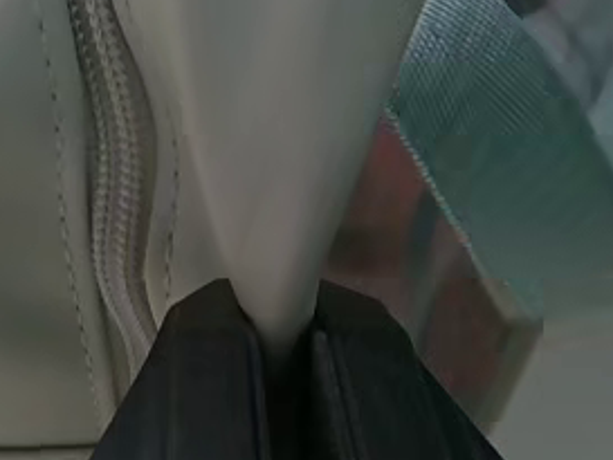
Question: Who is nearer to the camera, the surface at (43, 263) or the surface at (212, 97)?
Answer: The surface at (212, 97).

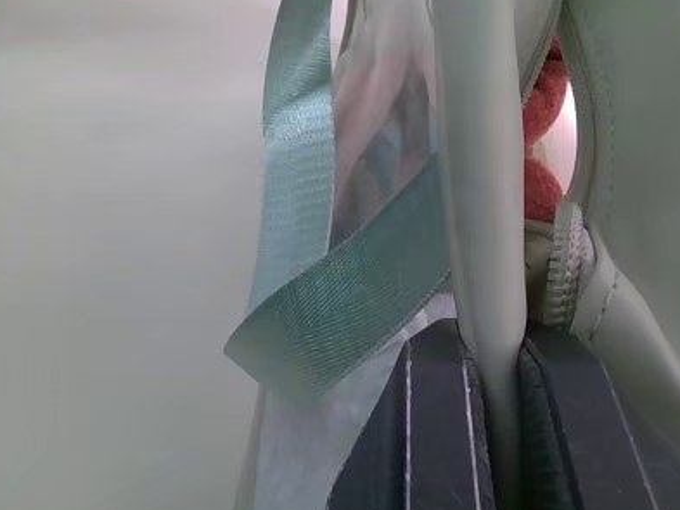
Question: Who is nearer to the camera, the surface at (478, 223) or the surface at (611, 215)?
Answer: The surface at (478, 223).

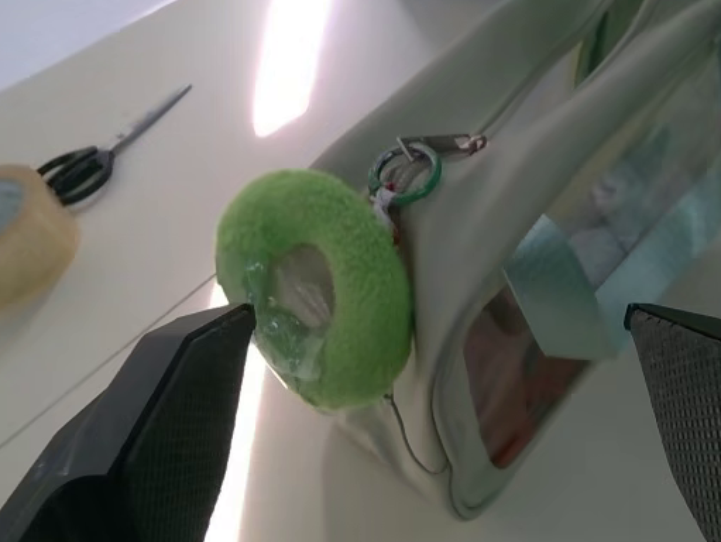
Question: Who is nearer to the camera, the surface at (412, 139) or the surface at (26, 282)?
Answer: The surface at (412, 139).

